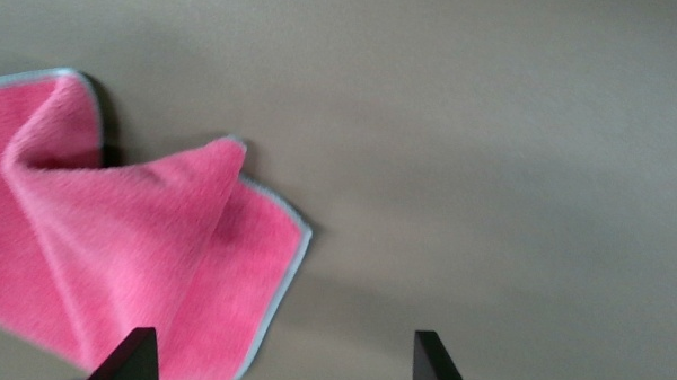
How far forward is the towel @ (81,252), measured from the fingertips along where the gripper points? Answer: 6.2cm
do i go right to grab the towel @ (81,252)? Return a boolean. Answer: false
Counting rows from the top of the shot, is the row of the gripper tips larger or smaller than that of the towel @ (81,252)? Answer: larger
